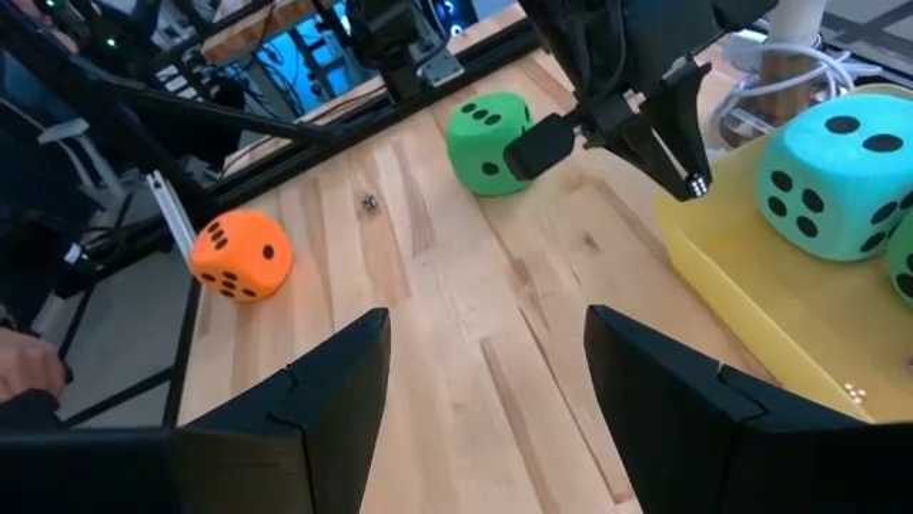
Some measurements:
How far the fingers are from the bright green die at 490,120? Use a full sentence. The bright green die at 490,120 lies roughly 15 in from the fingertips.
